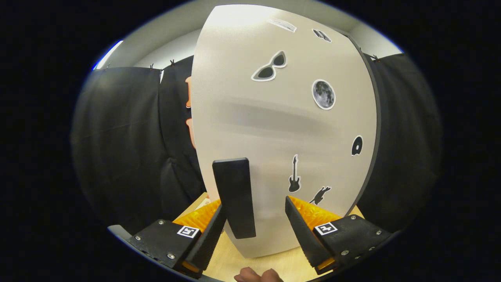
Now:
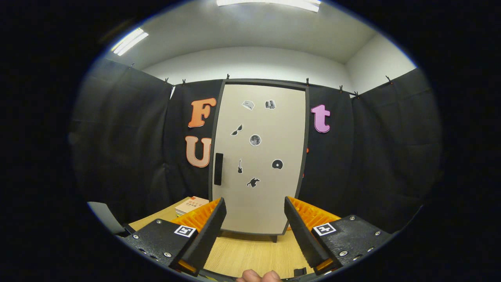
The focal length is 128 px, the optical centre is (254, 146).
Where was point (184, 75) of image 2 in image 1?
[172, 54]
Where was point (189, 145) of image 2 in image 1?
[191, 130]
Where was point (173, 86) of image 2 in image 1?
[161, 70]
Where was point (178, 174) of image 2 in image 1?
[189, 169]
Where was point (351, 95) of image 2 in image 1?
[372, 58]
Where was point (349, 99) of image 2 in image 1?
[372, 62]
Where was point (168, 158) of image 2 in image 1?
[172, 152]
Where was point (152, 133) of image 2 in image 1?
[146, 127]
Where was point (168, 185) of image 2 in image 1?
[181, 184]
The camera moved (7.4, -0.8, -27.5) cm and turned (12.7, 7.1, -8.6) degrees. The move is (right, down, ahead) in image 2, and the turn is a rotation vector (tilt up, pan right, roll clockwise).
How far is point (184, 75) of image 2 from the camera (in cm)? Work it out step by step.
Same point in image 1: (172, 54)
Lens distortion: too large to triangulate
Depth by eye ≈ 110.9 cm
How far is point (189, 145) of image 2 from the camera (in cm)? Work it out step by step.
Same point in image 1: (191, 130)
Lens distortion: too large to triangulate
Depth by eye ≈ 101.3 cm
